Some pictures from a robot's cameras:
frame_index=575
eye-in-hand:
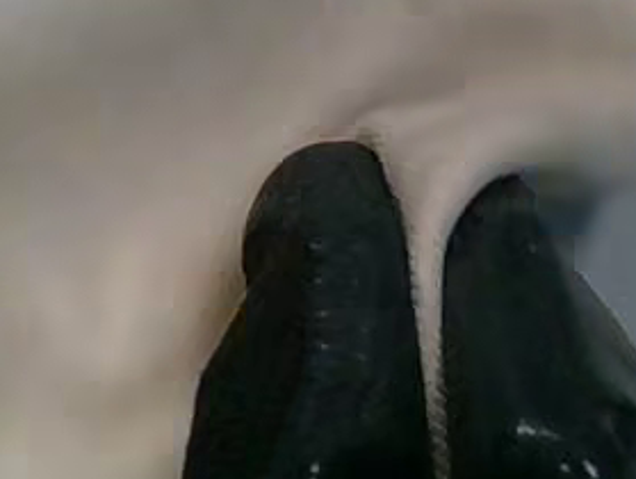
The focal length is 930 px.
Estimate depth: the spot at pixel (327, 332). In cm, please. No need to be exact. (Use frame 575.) 6
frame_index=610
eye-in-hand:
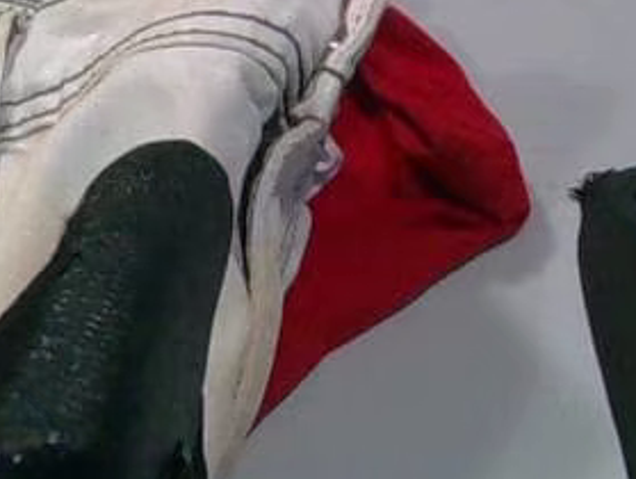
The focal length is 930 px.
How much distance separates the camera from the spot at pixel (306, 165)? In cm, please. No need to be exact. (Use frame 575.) 8
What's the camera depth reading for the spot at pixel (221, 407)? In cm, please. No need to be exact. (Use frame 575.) 6
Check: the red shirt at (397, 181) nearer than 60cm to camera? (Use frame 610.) yes
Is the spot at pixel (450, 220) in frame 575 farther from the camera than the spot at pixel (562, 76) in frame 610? no
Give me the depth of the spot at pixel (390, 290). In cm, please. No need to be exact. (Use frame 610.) 25
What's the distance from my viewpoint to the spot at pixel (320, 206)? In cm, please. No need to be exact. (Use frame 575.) 7
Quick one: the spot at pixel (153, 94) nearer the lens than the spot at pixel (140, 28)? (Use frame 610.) yes
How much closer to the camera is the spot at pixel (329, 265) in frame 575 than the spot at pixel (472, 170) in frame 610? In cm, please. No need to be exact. 19
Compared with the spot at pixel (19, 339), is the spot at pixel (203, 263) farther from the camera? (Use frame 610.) yes
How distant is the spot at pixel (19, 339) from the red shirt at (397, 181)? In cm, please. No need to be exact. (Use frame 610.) 21
